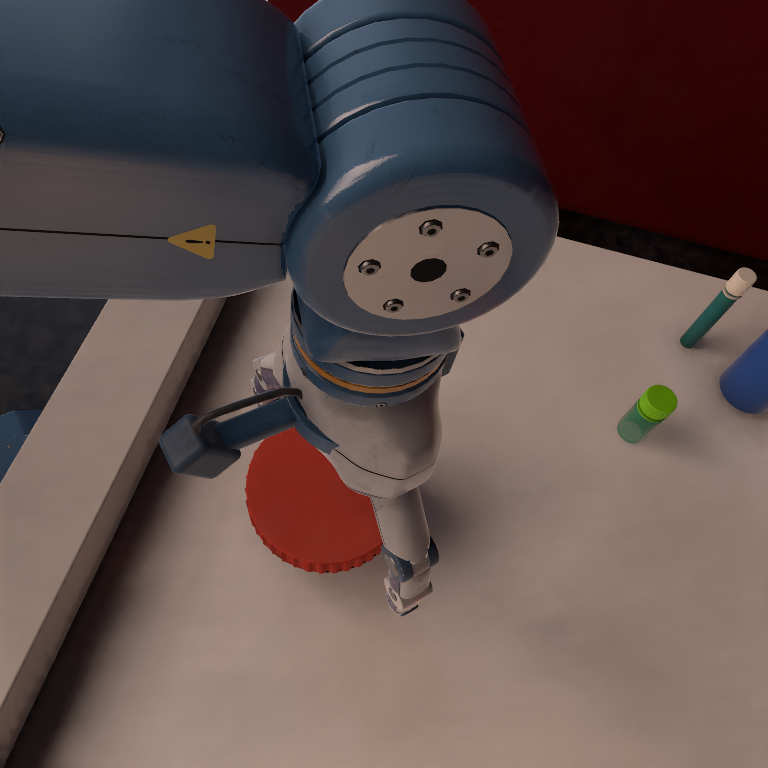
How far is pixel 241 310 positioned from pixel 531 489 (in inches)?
12.79

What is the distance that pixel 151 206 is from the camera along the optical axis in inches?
5.54

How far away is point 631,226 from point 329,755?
2.013m

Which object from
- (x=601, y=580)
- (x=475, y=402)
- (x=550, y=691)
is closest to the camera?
(x=550, y=691)

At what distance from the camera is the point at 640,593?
55.9 centimetres

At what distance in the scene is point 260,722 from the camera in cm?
48.8

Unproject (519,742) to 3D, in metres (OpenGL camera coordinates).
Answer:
(0.100, -0.266, -0.497)

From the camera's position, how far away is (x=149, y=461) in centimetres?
57.7

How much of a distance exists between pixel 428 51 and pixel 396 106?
0.020 meters

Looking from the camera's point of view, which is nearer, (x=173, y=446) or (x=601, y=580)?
(x=173, y=446)

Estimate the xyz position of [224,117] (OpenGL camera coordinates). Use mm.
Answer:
(-31, 53, -132)

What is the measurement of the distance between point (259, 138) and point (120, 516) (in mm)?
479

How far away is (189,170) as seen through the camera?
0.441 ft

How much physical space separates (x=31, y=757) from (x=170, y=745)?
0.094m

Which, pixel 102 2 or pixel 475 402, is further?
pixel 475 402

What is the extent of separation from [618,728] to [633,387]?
12.02 inches

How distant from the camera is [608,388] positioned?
65.5 cm

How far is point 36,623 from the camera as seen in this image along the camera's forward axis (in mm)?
461

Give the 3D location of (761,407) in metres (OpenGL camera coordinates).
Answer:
(0.359, -0.022, -0.638)

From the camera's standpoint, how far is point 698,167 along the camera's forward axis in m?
1.904

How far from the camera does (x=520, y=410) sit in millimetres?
634

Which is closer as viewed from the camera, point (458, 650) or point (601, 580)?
point (458, 650)

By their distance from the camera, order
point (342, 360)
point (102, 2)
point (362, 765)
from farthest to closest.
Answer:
point (362, 765)
point (342, 360)
point (102, 2)
